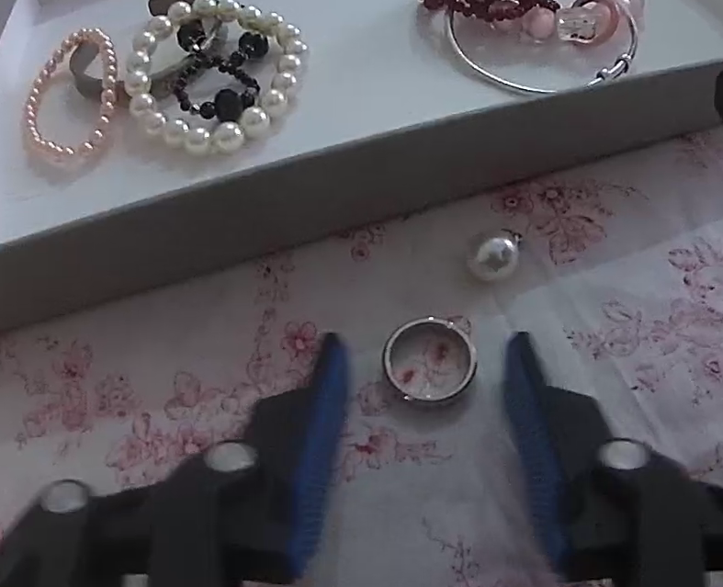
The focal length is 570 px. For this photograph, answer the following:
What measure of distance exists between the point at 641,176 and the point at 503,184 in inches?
1.79

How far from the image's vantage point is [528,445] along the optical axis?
9.5cm

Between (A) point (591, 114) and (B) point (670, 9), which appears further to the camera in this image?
(B) point (670, 9)

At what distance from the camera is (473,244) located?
146mm

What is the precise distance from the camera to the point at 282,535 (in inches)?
2.91

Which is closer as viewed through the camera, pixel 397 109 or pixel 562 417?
pixel 562 417

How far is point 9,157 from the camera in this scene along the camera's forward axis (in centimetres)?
17.7

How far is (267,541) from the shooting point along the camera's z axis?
7.3 centimetres

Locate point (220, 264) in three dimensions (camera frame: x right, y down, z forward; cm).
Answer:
(-3.7, -0.7, 14.4)

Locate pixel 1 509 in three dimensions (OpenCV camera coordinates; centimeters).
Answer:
(-9.4, 5.8, 11.7)

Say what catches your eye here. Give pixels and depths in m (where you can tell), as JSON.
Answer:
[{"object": "grey tray", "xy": [136, 279], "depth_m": 0.139}, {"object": "pink bead bracelet", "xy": [66, 97]}, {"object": "white pearl bracelet", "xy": [210, 93]}, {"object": "flowered bedspread", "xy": [706, 349], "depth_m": 0.125}, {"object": "silver ring", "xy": [432, 374]}, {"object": "silver bangle", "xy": [522, 73]}]

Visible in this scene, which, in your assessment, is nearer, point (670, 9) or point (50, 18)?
point (670, 9)

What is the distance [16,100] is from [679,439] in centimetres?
25.9

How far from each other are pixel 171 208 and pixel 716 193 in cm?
15.6

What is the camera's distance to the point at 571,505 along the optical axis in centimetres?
7.4

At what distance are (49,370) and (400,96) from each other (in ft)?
0.450

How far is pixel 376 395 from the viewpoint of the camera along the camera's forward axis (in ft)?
0.422

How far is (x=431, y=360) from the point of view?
13.2cm
